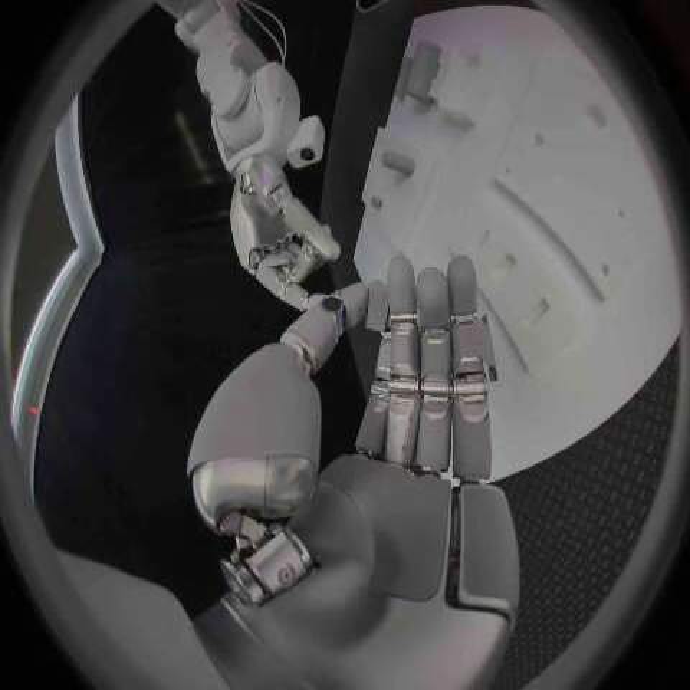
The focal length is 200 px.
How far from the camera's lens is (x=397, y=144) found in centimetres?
19.7

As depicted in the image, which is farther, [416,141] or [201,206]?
[201,206]

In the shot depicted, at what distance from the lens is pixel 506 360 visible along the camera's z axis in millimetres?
126

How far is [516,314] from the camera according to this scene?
0.11 meters

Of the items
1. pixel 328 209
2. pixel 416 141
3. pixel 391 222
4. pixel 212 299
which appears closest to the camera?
pixel 416 141

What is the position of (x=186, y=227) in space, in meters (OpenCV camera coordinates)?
(-1.271, -0.735, 1.107)

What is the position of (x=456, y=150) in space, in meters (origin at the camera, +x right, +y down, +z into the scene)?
(0.103, -0.151, 0.136)

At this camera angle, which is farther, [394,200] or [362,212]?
[362,212]

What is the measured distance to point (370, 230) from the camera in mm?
321

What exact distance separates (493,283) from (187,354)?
38.87 inches

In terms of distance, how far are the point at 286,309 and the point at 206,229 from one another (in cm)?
97.1

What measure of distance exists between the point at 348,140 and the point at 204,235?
1287mm

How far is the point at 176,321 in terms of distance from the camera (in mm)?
738

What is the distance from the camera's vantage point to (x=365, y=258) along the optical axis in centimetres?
35.7

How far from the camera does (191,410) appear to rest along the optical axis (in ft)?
1.90

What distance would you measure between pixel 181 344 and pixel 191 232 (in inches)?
35.19

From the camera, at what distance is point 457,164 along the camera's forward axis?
0.14 meters

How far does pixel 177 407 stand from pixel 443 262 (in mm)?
882

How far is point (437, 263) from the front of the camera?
0.19 meters

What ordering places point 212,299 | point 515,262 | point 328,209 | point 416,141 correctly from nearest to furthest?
point 515,262 → point 416,141 → point 328,209 → point 212,299

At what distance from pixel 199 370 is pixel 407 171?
0.87 m

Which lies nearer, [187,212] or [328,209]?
[328,209]

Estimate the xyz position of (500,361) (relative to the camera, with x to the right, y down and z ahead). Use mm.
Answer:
(123, 11, 131)
